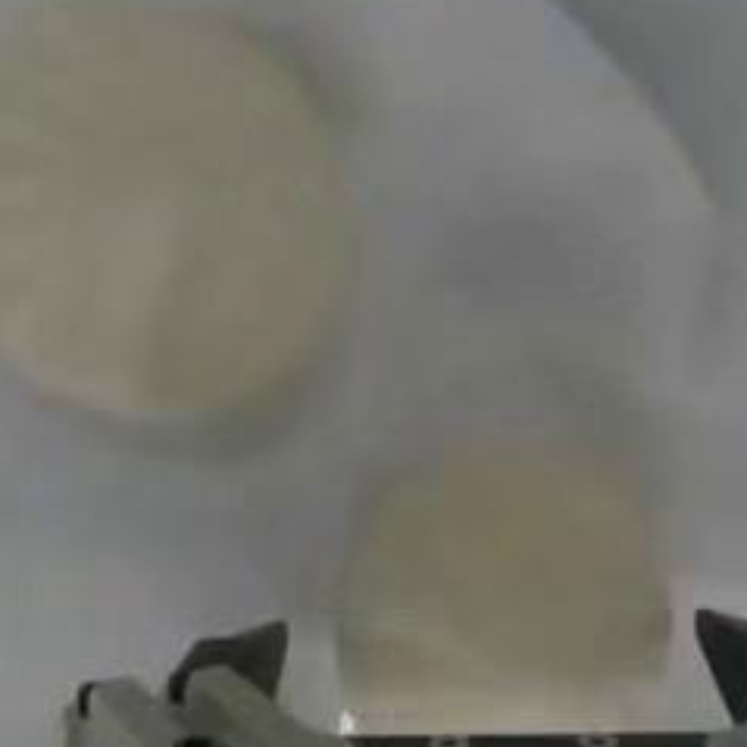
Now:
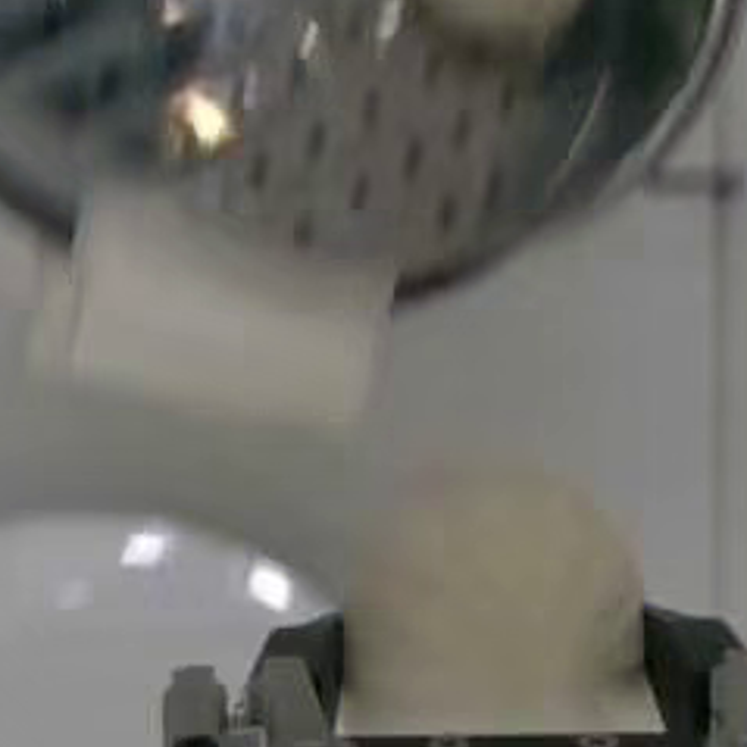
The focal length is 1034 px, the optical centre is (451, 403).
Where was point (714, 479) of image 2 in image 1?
out of view
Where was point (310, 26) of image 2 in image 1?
out of view
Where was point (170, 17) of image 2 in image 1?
out of view
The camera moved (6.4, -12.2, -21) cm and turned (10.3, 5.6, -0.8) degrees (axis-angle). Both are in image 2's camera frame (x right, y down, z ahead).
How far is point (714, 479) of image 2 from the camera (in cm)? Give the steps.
Same point in image 1: out of view, so can't triangulate
Estimated depth ≈ 58.3 cm
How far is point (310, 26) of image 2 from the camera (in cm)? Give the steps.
Same point in image 1: out of view, so can't triangulate
Estimated depth ≈ 34.4 cm
